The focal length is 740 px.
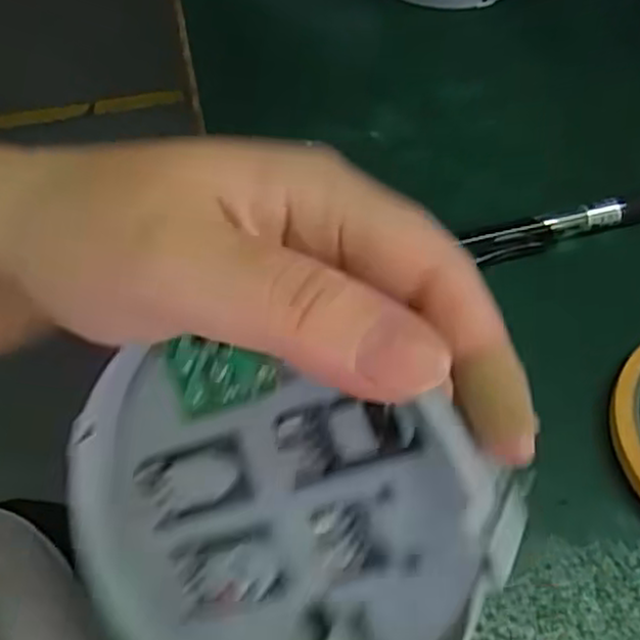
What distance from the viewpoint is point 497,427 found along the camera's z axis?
16.3 cm

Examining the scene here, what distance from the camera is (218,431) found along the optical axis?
0.19 meters

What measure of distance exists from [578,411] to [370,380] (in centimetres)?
15.8

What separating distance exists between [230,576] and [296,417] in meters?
0.04

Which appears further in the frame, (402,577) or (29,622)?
(29,622)

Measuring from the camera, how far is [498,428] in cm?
16.2

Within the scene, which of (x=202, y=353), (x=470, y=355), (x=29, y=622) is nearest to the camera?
(x=470, y=355)

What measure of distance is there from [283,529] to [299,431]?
2.5cm

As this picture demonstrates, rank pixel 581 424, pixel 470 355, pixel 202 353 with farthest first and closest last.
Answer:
1. pixel 581 424
2. pixel 202 353
3. pixel 470 355

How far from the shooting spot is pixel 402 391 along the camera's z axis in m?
0.14

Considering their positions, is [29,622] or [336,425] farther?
[29,622]

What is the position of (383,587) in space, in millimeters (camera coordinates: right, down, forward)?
(15, 62, 180)

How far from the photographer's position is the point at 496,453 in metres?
0.17

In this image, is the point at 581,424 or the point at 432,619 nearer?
the point at 432,619

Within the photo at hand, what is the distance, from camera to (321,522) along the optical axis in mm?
184

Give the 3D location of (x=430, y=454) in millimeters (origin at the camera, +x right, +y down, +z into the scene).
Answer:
(25, 30, 168)

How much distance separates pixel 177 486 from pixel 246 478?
2.1 cm

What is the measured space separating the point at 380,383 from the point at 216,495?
0.239ft

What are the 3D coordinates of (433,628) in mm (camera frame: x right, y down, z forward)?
(26, 71, 178)

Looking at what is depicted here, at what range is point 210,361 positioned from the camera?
0.18 meters

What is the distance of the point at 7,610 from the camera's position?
0.32 m

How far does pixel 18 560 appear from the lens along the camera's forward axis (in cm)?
33.8
